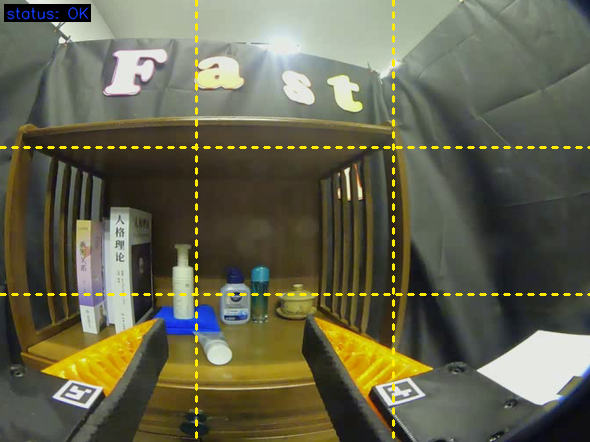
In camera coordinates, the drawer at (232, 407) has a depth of 28.9 cm.
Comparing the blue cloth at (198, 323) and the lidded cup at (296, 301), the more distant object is the lidded cup.
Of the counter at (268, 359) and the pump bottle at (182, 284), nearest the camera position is the counter.
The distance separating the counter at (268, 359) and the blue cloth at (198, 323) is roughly 16.5 cm.
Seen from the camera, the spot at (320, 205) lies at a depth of 69.1 cm.
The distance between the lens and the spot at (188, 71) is 123.8 cm.
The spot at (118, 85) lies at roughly 107.0 cm from the camera.
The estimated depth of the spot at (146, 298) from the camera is 49.8 cm.
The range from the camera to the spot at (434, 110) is 119.1 cm.
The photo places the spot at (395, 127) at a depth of 38.4 cm.
